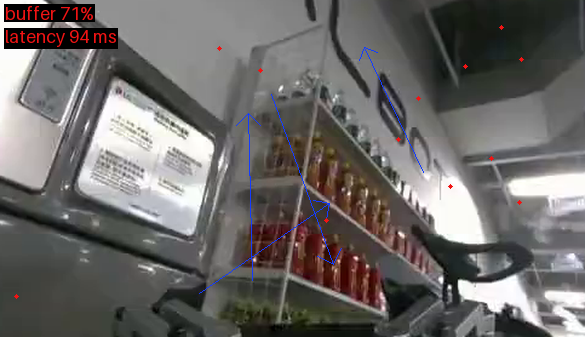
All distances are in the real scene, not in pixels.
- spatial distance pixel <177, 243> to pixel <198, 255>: 2.2 cm
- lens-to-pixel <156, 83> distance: 27.5 cm
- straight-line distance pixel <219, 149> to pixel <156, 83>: 7.2 cm
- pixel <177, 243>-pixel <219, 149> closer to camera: Pixel <177, 243>
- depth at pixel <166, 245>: 26.3 cm
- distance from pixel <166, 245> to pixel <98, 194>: 5.9 cm
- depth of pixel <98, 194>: 22.7 cm
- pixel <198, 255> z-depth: 28.6 cm
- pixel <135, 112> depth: 25.7 cm
